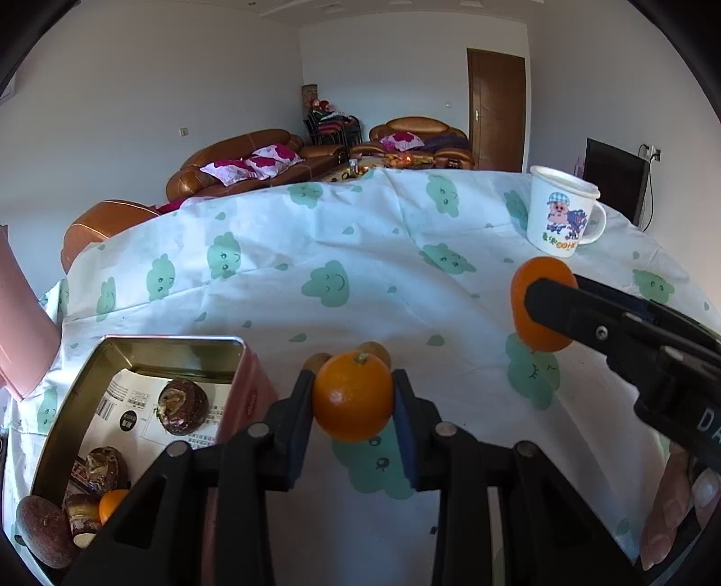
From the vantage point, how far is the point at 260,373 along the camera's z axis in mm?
142

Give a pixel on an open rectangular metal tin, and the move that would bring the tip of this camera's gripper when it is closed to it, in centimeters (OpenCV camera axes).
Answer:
[176,345], offset (-11.5, -1.1, 2.2)

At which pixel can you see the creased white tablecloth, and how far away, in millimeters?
(361, 280), 254 millimeters

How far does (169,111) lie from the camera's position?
169.1cm

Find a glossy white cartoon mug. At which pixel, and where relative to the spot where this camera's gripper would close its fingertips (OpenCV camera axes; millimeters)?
(561,212), offset (241, -145, 105)

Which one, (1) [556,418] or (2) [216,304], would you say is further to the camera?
(2) [216,304]

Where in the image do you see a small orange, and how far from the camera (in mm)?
[353,397], 99 mm

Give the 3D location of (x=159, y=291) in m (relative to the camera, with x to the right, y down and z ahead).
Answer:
(-0.232, -0.021, 0.273)

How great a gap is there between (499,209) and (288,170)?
2674mm

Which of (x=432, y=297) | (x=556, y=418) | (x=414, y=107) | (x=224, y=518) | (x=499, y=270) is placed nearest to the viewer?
(x=224, y=518)

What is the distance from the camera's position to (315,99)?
3.379 m

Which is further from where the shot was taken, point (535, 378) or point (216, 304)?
point (216, 304)

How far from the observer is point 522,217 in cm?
32.7

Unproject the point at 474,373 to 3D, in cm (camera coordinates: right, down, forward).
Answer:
(8.1, 4.3, 16.6)

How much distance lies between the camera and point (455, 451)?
0.220 feet

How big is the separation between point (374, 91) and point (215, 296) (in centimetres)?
448.0

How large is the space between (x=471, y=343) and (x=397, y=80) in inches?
176.78

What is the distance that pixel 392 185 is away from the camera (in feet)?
1.058

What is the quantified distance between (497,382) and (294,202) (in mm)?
281

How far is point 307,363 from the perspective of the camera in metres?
0.157

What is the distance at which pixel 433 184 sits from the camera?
0.327 m
